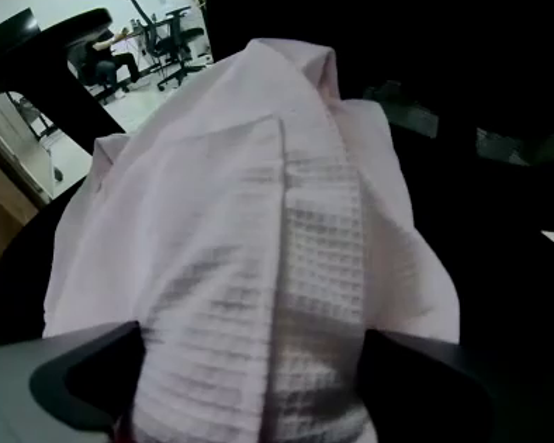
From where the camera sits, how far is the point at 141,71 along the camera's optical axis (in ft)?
8.732

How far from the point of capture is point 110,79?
1949 mm

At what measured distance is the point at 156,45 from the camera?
1453 mm

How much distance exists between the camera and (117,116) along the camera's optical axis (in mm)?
1661

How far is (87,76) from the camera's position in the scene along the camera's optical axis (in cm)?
183.6

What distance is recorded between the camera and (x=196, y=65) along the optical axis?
2296 mm

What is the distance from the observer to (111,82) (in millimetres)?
1979

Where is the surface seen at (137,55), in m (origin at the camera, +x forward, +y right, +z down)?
(2.494, -2.210, -2.776)

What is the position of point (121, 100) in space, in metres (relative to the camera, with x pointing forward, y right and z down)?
(2.055, -1.935, -1.573)

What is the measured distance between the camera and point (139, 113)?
155.6 cm

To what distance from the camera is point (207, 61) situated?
95.67 inches
